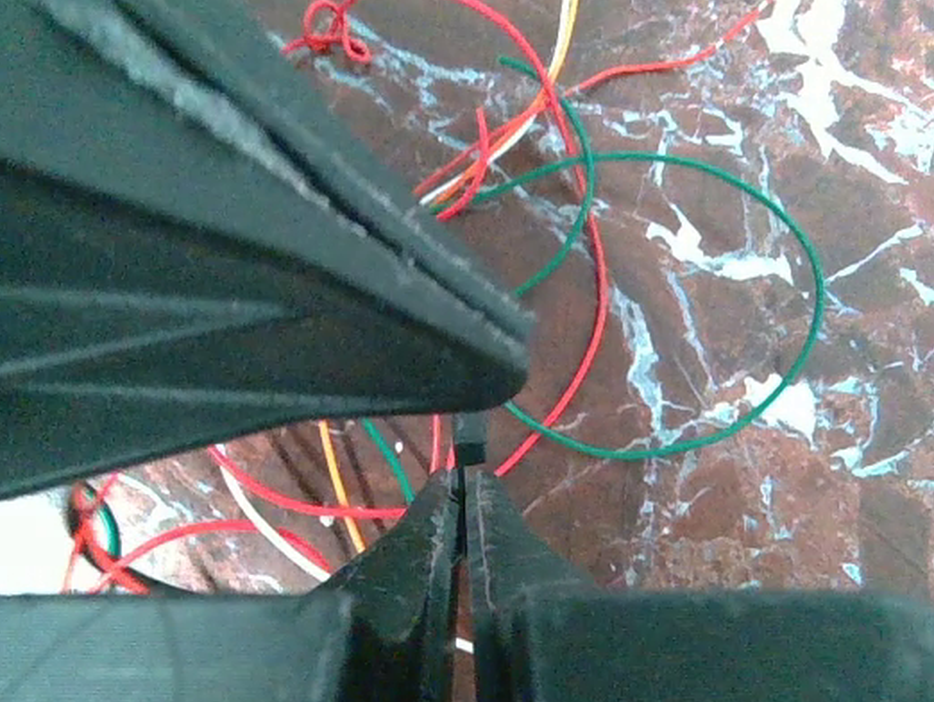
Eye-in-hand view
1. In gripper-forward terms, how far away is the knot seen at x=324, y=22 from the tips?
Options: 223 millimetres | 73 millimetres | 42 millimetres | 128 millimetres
128 millimetres
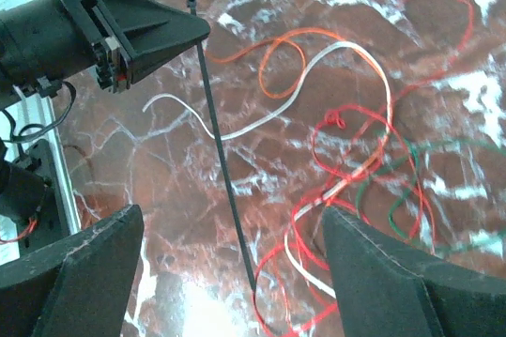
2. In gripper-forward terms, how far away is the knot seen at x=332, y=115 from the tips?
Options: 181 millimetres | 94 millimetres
181 millimetres
